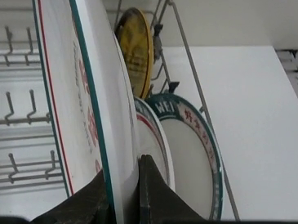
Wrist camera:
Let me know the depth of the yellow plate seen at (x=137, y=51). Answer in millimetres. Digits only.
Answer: 453
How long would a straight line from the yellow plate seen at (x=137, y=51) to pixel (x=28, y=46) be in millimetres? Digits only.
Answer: 197
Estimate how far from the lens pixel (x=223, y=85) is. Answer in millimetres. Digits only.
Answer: 613
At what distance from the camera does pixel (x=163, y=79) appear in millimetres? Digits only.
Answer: 570
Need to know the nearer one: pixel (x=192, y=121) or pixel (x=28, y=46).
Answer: pixel (x=192, y=121)
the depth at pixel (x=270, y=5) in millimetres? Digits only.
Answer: 588
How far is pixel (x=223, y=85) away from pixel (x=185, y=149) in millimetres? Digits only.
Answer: 304
